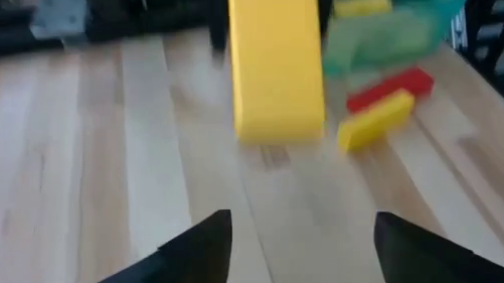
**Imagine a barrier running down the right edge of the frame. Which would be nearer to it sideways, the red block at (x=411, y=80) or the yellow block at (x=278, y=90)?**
the red block

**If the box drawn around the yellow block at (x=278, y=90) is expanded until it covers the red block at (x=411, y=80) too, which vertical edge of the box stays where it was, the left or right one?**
left

